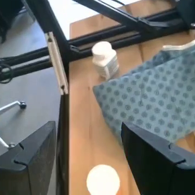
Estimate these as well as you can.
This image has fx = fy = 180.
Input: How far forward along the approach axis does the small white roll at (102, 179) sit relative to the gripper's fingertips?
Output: About 9.5 cm along the axis.
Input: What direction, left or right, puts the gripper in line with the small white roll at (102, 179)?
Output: Right.
